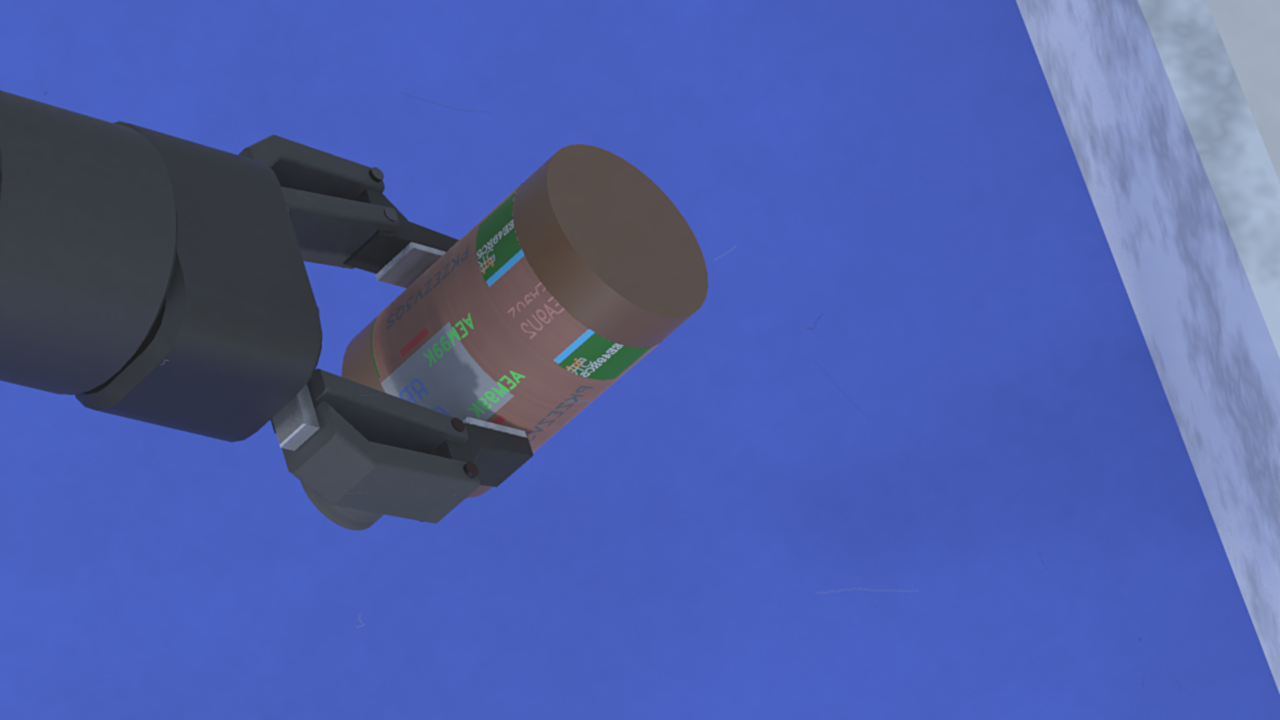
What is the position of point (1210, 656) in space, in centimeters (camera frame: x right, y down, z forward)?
(18.0, 9.3, 136.0)

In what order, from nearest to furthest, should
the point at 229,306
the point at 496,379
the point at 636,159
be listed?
1. the point at 229,306
2. the point at 496,379
3. the point at 636,159

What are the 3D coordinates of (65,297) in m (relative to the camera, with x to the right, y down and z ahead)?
(-0.147, -0.016, 1.104)

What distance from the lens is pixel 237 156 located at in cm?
118.3

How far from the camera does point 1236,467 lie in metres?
1.338

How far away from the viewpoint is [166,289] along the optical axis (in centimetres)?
112.4

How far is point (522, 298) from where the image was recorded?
47.21 inches

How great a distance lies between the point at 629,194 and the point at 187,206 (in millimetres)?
140

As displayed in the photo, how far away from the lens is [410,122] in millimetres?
1448

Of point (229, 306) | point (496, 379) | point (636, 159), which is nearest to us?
point (229, 306)

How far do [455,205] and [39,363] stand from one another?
334mm

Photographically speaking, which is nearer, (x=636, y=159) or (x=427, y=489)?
(x=427, y=489)

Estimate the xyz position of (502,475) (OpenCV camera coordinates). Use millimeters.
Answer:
(-39, 33, 1226)

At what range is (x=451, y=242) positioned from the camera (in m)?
1.258

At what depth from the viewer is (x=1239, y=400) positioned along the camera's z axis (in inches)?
51.78

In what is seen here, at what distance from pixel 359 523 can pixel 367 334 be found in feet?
0.204

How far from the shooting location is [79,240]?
43.41 inches

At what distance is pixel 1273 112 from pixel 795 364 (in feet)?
3.674

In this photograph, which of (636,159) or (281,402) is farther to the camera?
(636,159)

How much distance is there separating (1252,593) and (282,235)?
14.18 inches

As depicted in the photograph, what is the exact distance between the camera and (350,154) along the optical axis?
1.443 metres

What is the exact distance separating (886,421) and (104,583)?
10.09 inches
